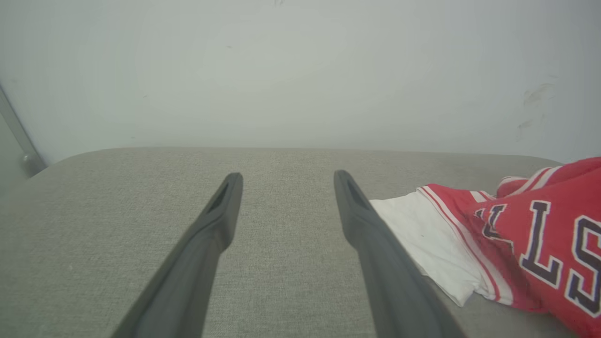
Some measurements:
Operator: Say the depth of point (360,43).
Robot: 20.6 inches
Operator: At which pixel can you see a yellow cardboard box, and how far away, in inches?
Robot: Can't see any yellow cardboard box
